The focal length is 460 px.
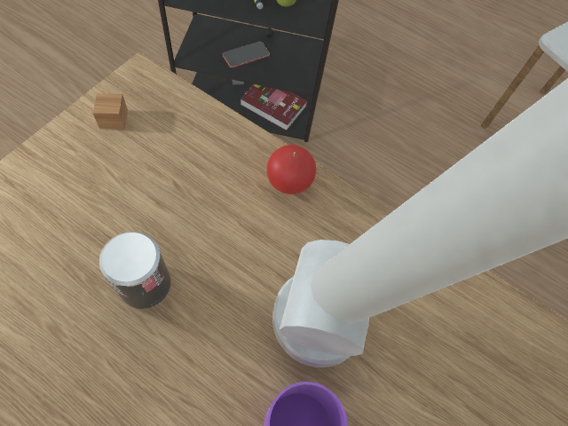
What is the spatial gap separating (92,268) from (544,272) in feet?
5.16

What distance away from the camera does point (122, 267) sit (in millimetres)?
568

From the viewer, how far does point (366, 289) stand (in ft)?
1.40

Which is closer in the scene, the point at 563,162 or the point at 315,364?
the point at 563,162

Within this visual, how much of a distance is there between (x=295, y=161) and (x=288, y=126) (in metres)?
1.17

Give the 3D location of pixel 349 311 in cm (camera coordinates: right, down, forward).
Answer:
(6.8, 10.4, 48.2)

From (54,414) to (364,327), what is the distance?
1.338 ft

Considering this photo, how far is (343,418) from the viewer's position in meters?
0.53

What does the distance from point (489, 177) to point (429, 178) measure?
5.247 ft

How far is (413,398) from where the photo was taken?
24.79 inches

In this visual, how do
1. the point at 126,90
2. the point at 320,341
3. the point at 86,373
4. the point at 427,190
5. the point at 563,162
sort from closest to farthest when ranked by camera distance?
the point at 563,162 → the point at 427,190 → the point at 320,341 → the point at 86,373 → the point at 126,90

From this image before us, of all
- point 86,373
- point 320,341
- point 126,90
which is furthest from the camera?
point 126,90

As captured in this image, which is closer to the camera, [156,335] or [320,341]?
[320,341]

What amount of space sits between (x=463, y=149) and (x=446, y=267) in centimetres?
169.5

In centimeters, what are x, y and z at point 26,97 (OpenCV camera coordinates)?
(-102.5, -46.0, 182.9)

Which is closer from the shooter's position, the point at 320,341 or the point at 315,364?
the point at 320,341

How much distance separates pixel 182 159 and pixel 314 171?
0.746 feet

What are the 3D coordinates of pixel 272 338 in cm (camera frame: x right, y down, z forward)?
(-1.6, 17.8, 65.2)

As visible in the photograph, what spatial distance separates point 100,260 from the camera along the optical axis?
0.57 m

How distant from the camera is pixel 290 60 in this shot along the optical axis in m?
1.68

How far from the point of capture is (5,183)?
0.73m

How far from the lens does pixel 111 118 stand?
768mm

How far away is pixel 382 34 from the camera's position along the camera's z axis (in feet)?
7.10
